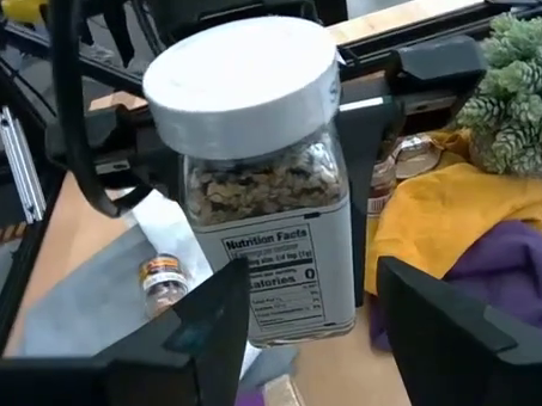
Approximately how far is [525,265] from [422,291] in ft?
0.770

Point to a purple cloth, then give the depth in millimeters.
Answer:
[510, 280], 269 millimeters

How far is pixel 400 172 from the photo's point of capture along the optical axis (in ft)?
1.222

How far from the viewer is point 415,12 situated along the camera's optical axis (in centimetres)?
65.7

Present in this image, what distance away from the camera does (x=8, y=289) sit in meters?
0.432

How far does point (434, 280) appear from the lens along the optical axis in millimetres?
83

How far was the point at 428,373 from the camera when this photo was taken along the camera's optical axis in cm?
8.2

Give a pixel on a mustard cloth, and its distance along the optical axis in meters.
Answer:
[462, 208], 0.308 meters

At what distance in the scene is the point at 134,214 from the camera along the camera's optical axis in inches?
15.47

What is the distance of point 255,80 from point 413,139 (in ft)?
1.061

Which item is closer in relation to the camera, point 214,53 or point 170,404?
point 170,404

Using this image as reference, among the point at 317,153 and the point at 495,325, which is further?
the point at 317,153

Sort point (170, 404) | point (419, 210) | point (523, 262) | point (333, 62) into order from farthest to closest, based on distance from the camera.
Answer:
point (419, 210) → point (523, 262) → point (333, 62) → point (170, 404)

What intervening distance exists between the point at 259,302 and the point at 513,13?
63.6cm

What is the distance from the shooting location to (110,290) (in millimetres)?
380

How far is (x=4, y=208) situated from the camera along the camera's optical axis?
193.4 cm

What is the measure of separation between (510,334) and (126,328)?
1.119 ft

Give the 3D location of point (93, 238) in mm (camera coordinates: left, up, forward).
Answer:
(209, -42, 461)

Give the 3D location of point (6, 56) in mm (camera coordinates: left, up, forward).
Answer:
(347, 192, 513)
